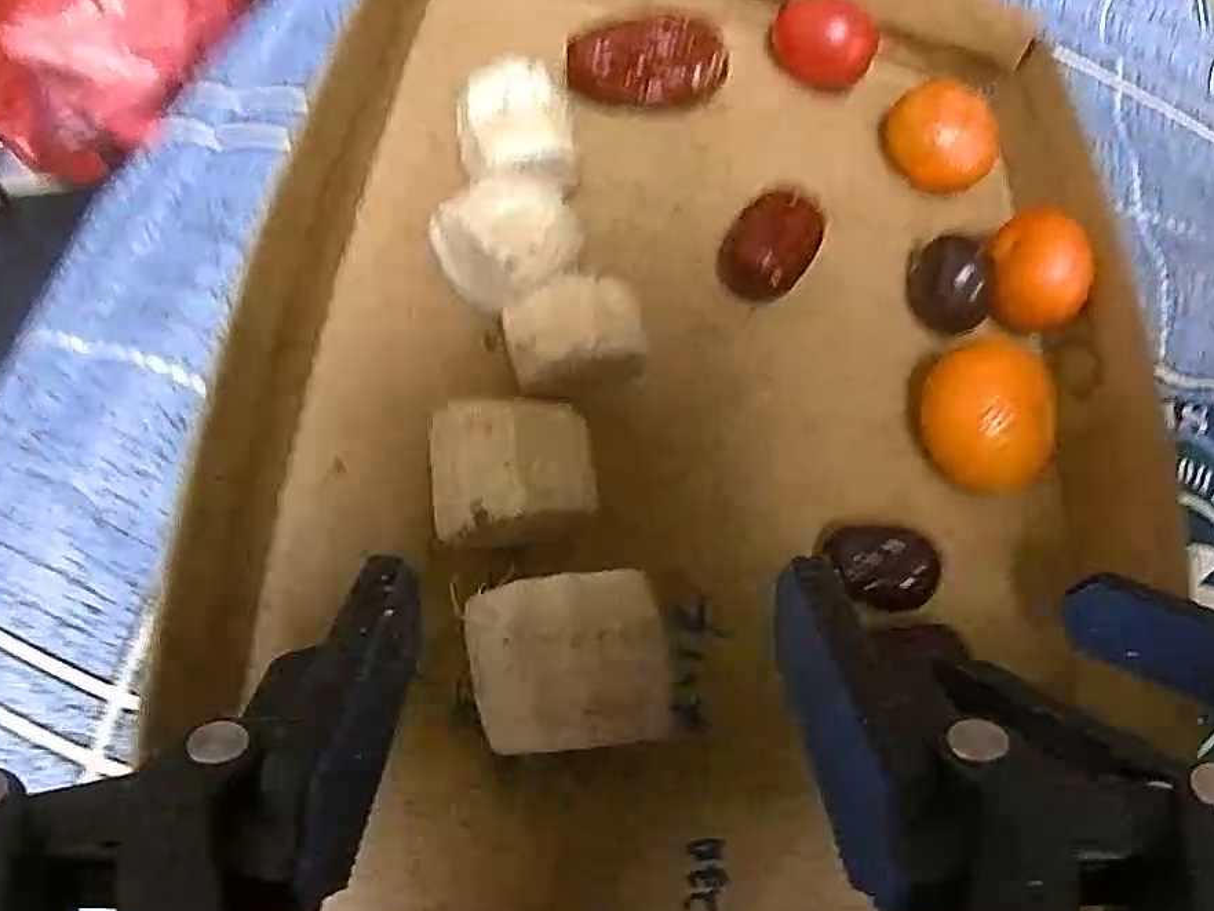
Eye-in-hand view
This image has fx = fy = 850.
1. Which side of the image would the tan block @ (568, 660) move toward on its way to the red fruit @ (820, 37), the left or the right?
right
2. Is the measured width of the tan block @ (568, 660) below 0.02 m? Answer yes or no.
no
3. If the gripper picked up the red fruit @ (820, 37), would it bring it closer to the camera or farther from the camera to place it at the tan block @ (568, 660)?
closer
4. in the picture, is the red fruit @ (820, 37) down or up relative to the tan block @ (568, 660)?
up
